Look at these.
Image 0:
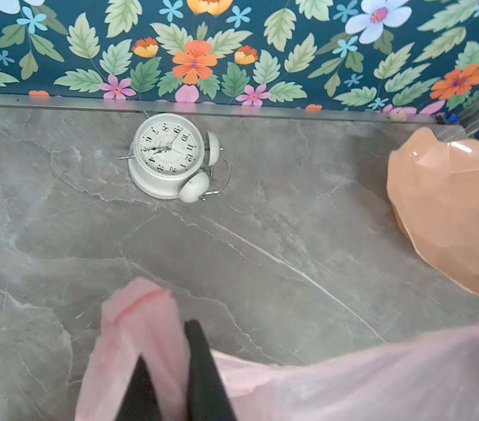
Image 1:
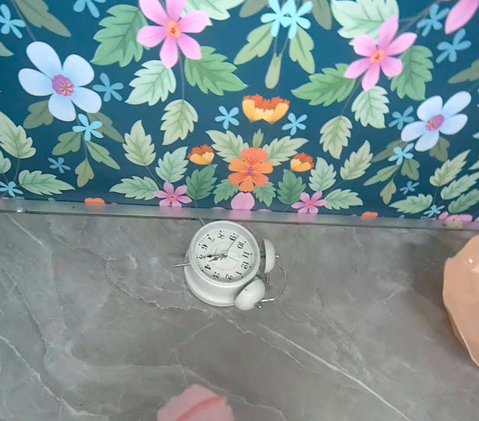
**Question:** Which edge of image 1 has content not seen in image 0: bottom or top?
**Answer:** Top.

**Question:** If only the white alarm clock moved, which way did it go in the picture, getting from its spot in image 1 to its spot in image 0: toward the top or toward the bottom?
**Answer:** Toward the top.

